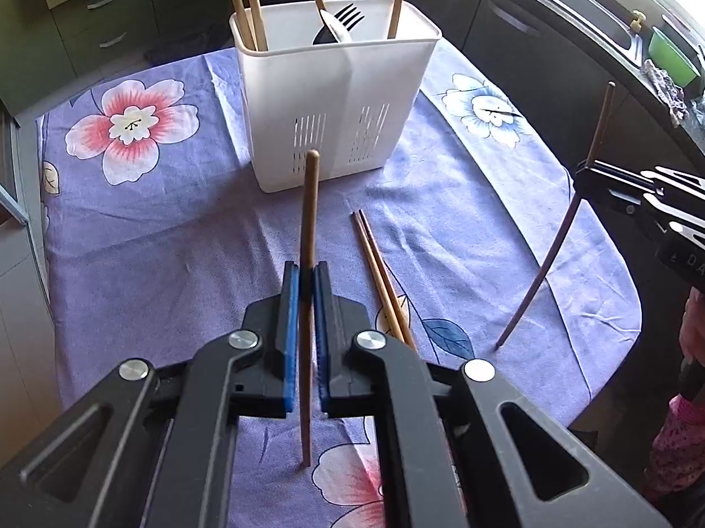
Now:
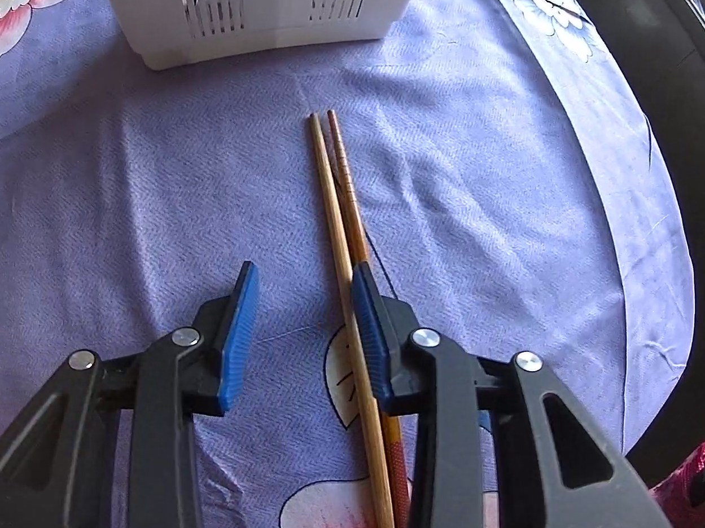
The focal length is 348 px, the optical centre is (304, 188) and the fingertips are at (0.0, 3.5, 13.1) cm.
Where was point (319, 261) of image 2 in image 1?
[367, 279]
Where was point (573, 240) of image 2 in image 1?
[503, 257]
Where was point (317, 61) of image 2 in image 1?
[352, 184]
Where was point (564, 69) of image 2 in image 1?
[496, 159]
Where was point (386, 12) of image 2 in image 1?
[384, 154]
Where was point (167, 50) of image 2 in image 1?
[279, 183]
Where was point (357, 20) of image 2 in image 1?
[370, 160]
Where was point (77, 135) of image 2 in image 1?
[227, 227]
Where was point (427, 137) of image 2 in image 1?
[411, 217]
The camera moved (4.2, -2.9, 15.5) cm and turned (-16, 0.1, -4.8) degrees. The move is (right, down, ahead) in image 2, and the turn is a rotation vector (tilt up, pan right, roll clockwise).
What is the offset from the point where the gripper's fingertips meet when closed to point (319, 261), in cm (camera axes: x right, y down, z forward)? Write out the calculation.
Match in image 1: (367, 279)
Lens distortion: small
Without the rotation = (367, 279) rotated by (16, -0.1, 4.8) degrees = (361, 185)
Disparity in y = 185 - 261 = -76 px
Pixels from centre = 185 - 188 = -3 px
Depth = (focal length · move down - pixels from centre · move ahead) / disparity = (348 · (-2.9) - (-3) · 15.5) / (-76) = (-1009.2 - (-46.5)) / (-76) = -962.7 / (-76) = 12.7 cm
Right of the camera = (x - centre x) · depth / focal length = (319 - 304) · 12.7 / 348 = 0.5 cm
Down from the camera = (y - centre y) · depth / focal length = (261 - 188) · 12.7 / 348 = 2.7 cm
Offset = (right, down, depth) - fingertips = (0.5, 2.7, 12.7) - (0.0, 3.5, 13.1) = (0.5, -0.8, -0.4) cm
Would closing now pinch that exact spot? yes
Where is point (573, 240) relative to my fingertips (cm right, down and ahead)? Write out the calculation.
Match in image 1: (503, 257)
Lens distortion: too large to triangulate
Depth by eye ≈ 14.7 cm
Right of the camera ≈ 14.8 cm
Down from the camera ≈ 2.8 cm
Offset = (right, down, depth) - fingertips = (14.8, 2.8, 14.7) - (0.0, 3.5, 13.1) = (14.8, -0.7, 1.6) cm
Would closing now pinch that exact spot? no
